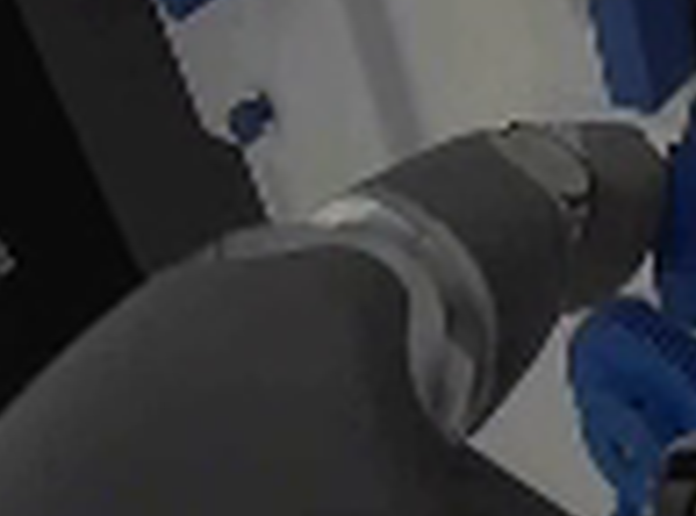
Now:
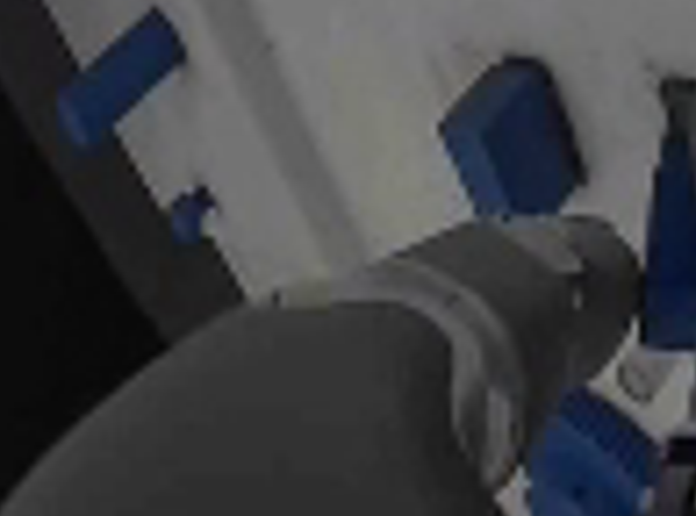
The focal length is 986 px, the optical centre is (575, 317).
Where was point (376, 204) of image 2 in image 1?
[450, 102]
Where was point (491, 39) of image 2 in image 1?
out of view
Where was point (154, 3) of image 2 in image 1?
out of view
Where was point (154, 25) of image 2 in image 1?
out of view
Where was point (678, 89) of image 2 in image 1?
out of view
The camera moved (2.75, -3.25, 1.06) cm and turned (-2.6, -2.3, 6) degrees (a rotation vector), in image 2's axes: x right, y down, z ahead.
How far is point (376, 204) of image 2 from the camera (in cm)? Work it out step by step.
In image 1: (450, 102)
Lens distortion: too large to triangulate
Depth by eye ≈ 28.1 cm
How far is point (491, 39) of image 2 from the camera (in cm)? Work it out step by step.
In image 1: out of view, so can't triangulate
Depth by eye ≈ 17.7 cm
